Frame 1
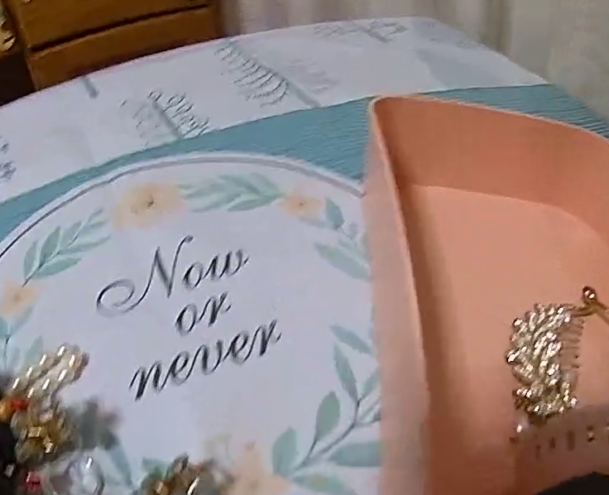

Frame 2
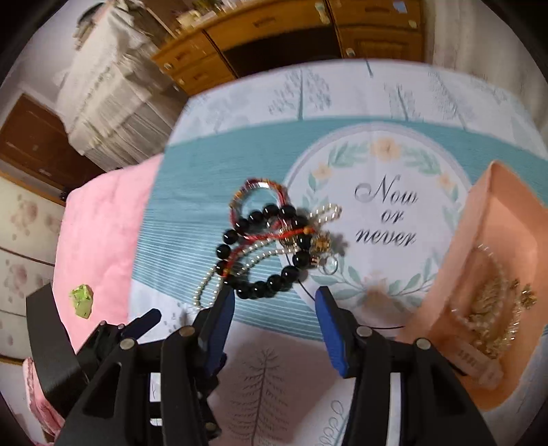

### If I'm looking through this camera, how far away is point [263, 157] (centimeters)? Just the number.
22.6

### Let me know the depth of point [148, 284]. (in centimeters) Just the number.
24.8

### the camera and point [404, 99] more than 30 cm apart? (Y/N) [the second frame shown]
N

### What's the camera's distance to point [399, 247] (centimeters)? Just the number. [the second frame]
15.2

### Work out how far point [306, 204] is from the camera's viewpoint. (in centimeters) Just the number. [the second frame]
19.2

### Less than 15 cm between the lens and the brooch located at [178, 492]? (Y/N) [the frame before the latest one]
Y

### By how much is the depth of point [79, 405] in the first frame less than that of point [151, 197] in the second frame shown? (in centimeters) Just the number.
14.6

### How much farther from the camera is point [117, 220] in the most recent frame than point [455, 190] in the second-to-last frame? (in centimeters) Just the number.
32.1

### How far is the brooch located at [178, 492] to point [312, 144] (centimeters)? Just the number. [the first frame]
18.7

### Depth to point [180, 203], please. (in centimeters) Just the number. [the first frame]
22.1

